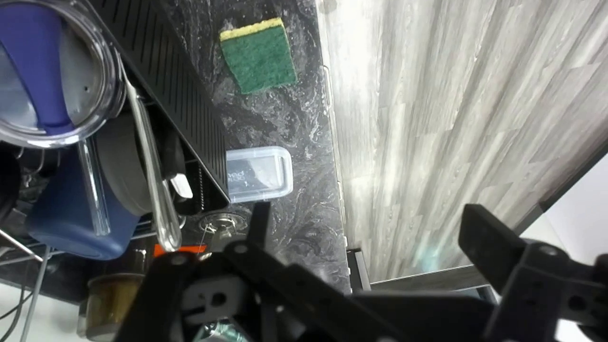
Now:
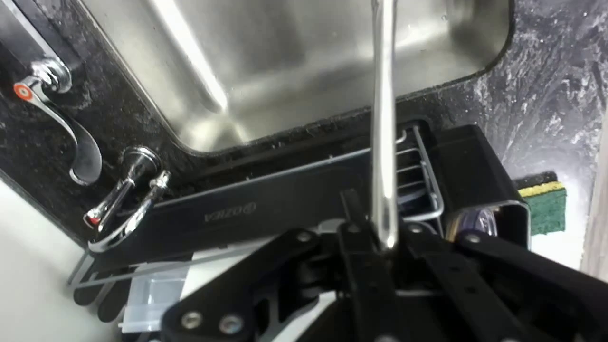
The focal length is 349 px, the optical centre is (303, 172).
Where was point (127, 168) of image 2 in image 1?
out of view
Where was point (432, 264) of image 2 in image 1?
on the gripper
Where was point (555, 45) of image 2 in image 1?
out of view
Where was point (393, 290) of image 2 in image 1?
on the gripper
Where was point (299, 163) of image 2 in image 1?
out of view
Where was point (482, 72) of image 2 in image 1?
out of view
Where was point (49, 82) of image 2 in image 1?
out of view
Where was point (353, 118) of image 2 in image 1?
out of view
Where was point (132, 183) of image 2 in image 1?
out of view
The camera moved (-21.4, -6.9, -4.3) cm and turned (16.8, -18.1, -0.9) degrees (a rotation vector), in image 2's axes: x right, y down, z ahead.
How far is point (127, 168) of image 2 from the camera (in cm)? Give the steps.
In image 1: out of view, so can't triangulate
Depth by eye ≈ 45.0 cm
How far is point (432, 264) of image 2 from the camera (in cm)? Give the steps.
In image 1: it moves with the camera, so can't triangulate
Depth by eye ≈ 9.9 cm
